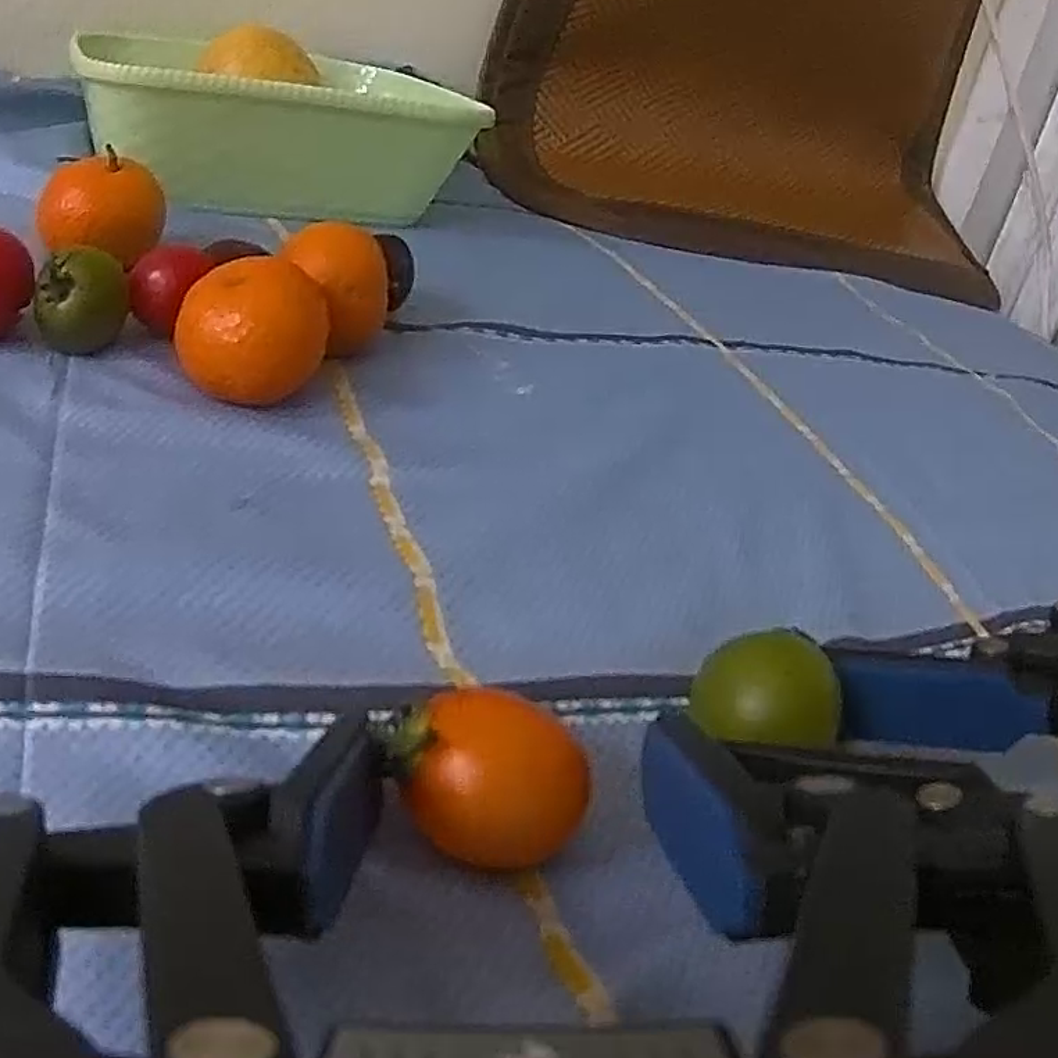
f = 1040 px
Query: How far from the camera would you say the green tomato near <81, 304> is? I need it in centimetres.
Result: It's about 23.8 centimetres away.
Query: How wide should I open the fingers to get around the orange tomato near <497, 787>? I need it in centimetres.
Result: Close to 2.8 centimetres.
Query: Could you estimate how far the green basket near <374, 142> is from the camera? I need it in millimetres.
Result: That's 377 millimetres.
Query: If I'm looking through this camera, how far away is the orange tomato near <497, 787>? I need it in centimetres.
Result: I'd estimate 14.2 centimetres.
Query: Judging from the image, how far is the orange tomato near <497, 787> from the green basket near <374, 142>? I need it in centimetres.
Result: Close to 29.9 centimetres.
